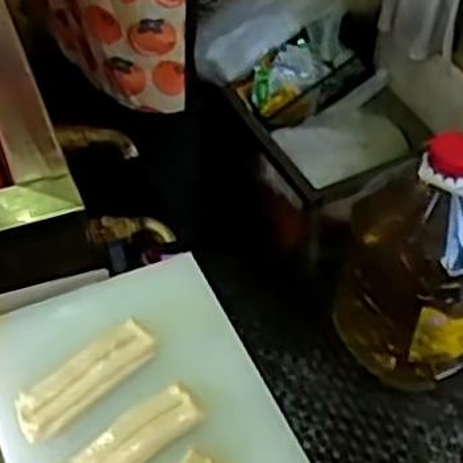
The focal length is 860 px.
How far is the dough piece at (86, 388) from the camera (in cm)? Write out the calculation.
Edge pixels: (19, 429), (149, 332)
Real size: about 11.4 cm
Size in the image = sqrt((149 - 19)^2 + (429 - 332)^2) = 162 px
Distance from the camera = focal length * real size / size in the image = 860 * 11.4 / 162 = 60.5 cm
